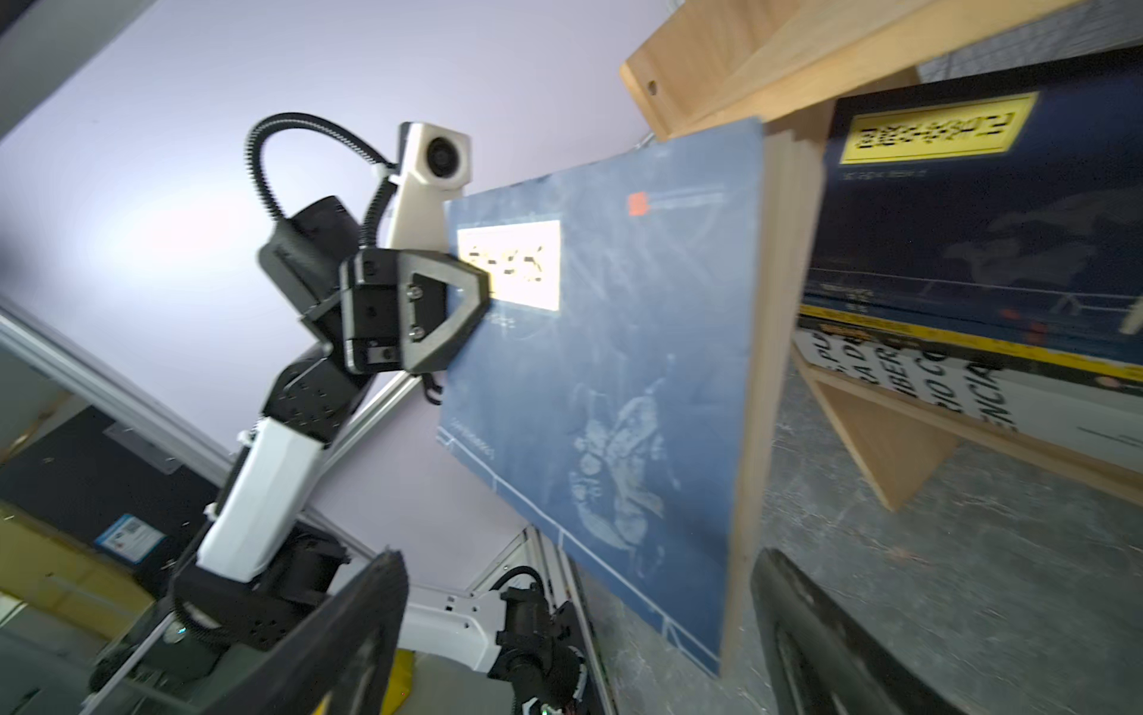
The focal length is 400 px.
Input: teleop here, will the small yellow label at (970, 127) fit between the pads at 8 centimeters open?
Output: yes
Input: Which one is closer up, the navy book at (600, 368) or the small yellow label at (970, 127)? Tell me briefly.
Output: the navy book
